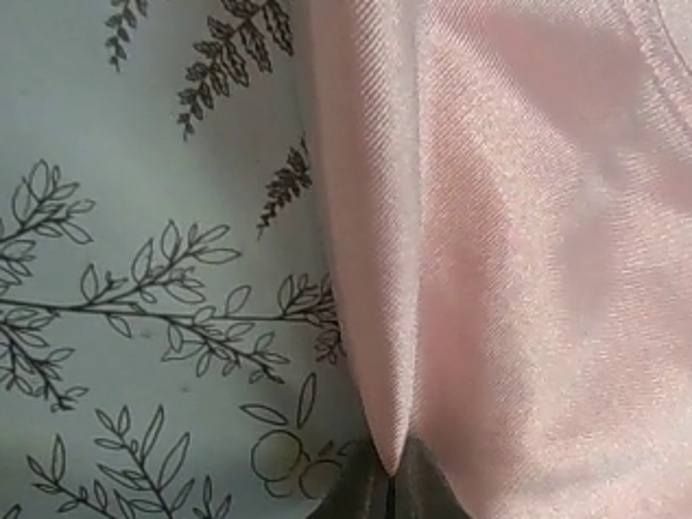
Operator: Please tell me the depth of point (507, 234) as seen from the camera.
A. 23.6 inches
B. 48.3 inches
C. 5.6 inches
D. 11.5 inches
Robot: C. 5.6 inches
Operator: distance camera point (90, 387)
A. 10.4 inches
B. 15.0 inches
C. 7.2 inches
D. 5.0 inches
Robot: D. 5.0 inches
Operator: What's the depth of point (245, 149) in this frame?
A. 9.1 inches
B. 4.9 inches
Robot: B. 4.9 inches
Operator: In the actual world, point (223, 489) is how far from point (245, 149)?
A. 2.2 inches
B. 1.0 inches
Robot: A. 2.2 inches
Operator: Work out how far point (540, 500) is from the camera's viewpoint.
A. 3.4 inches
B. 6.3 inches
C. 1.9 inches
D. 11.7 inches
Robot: B. 6.3 inches
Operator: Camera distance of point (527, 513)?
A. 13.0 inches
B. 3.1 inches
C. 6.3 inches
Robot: C. 6.3 inches
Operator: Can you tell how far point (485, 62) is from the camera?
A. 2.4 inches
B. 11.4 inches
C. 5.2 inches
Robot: C. 5.2 inches
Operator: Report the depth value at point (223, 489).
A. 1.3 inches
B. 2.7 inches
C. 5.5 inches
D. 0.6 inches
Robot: C. 5.5 inches
